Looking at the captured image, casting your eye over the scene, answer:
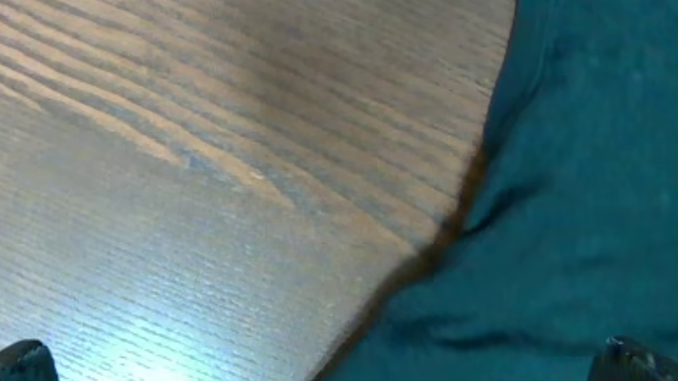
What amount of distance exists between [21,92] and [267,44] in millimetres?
128

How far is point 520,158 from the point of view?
1.053 ft

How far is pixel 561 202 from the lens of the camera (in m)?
0.323

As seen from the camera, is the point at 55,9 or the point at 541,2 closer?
the point at 55,9

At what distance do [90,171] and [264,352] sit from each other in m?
0.128

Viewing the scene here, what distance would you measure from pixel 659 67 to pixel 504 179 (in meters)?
0.121

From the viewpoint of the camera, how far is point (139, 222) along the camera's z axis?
288 mm

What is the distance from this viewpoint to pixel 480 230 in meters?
0.314

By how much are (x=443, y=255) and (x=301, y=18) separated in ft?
0.493

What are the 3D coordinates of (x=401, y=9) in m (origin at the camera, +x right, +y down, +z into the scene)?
(0.035, -0.102, 0.317)

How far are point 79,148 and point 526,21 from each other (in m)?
0.255

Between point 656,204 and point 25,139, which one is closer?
point 25,139

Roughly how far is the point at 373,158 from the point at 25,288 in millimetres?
187

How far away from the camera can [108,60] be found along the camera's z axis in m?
0.291

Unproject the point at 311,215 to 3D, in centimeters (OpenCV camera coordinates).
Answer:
(-1.5, 1.3, 30.2)

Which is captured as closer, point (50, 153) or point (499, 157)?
point (50, 153)

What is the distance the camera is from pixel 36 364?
0.089 m

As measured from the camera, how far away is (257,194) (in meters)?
0.298

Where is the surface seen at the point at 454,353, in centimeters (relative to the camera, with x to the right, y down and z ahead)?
(6.1, 8.6, 30.7)

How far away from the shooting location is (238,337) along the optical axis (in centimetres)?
29.2

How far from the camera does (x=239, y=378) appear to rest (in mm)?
290
